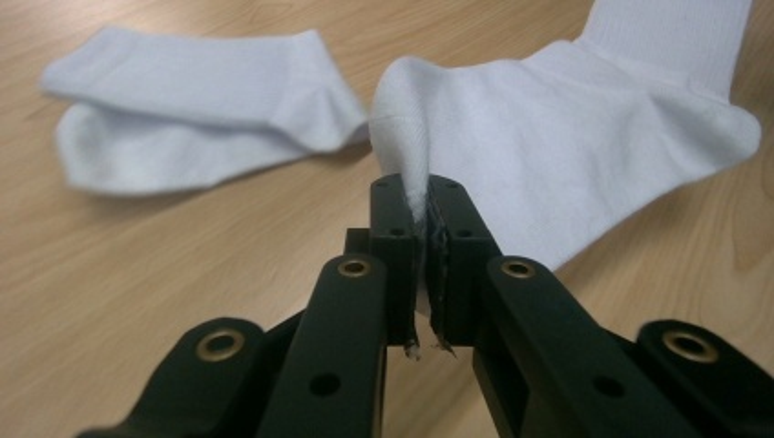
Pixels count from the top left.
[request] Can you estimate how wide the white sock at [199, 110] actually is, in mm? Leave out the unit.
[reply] 126
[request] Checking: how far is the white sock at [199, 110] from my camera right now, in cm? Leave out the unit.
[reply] 18.8
